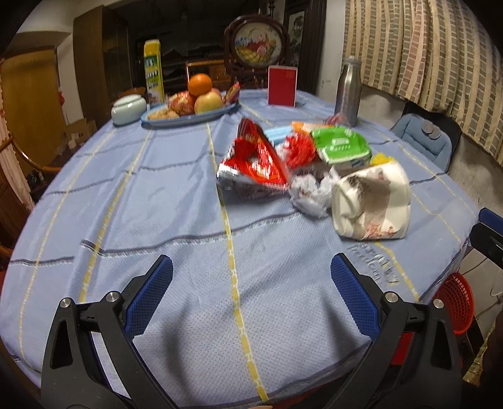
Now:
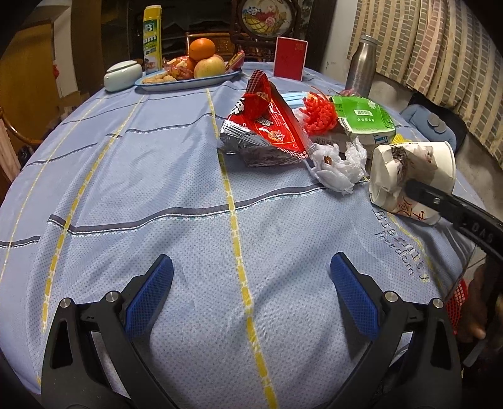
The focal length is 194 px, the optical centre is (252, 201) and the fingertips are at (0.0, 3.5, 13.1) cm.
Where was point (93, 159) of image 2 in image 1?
[113, 194]
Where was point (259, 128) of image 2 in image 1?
[249, 166]
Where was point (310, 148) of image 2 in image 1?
[291, 181]
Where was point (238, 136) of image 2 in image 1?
[230, 178]
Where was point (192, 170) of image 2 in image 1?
[197, 204]
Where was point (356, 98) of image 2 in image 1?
[334, 129]
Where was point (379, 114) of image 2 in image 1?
[355, 140]
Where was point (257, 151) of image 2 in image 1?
[248, 185]
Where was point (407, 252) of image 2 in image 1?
[375, 261]
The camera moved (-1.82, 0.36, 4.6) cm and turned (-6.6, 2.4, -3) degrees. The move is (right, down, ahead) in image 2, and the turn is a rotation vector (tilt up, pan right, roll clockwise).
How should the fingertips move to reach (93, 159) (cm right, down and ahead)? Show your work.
Match in image 1: (113, 194)
Lens distortion: too large to triangulate
Depth ≈ 17.5 cm
Right of the camera ≈ -19.7 cm
Down from the camera ≈ -5.2 cm
From the fingertips = (right, down, depth) − fingertips = (-19.7, -5.2, 17.5) − (0.0, 3.5, 13.1) = (-19.7, -8.7, 4.4) cm
If I closed now, would that point be between the fingertips? no
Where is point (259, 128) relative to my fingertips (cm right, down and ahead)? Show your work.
Match in image 1: (249, 166)
Lens distortion: small
Without the rotation = (249, 166) rotated by (6.6, -2.4, 3) degrees = (243, 142)
Parallax in x = 243 − 259 = -16 px
Pixels from centre = 243 − 252 = -9 px
Depth = (focal length × move right − pixels from centre × move ahead) ÷ parallax = (194 × (-1.82) − (-9) × 4.6) ÷ (-16) = (-353.08 − (-41.4)) ÷ (-16) = -311.68 ÷ (-16) = 19.5 cm
Right of the camera ≈ 0.8 cm
Down from the camera ≈ -7.8 cm
From the fingertips = (right, down, depth) − fingertips = (0.8, -7.8, 19.5) − (0.0, 3.5, 13.1) = (0.8, -11.3, 6.4) cm
If I closed now, would that point be between the fingertips? no
